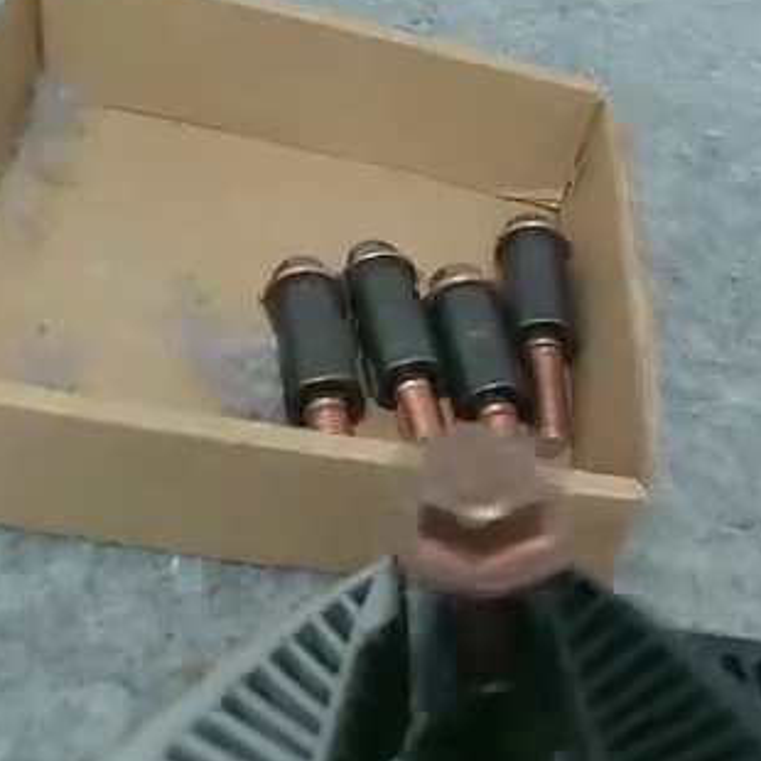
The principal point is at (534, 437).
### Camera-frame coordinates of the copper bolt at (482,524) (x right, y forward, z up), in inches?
(-0.2, 4.6, -0.3)

